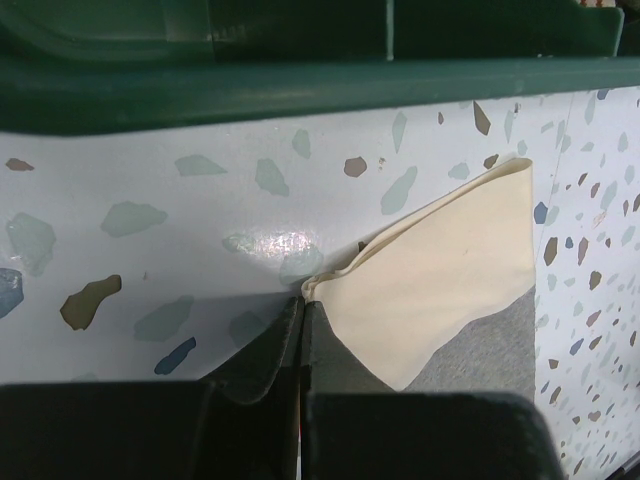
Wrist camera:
**Could you check if the spot at pixel [55, 136] is closer to the camera than 0.05 meters?**
No

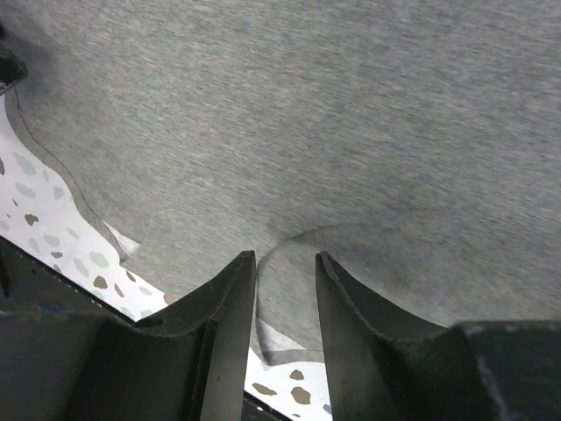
**Could you check if the spot at pixel [261, 312] is closer to the camera than 0.3 meters?**
Yes

